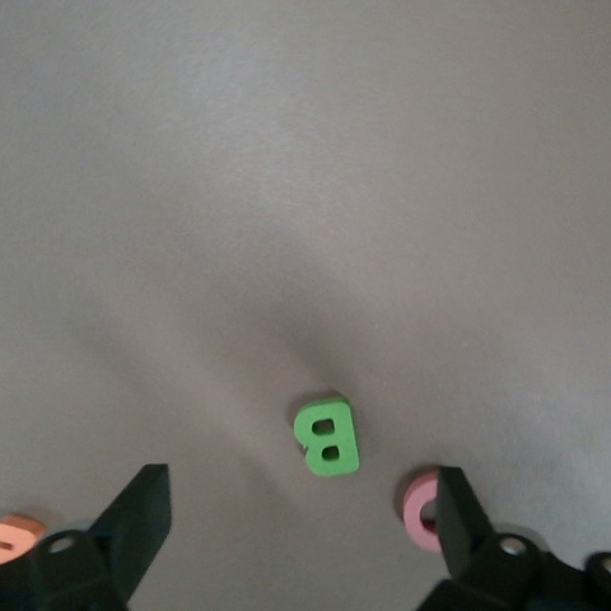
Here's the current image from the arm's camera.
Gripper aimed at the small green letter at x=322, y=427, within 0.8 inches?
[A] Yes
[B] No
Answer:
[A] Yes
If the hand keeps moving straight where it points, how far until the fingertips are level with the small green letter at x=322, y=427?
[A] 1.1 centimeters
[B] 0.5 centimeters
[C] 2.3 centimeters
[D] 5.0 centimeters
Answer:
[D] 5.0 centimeters
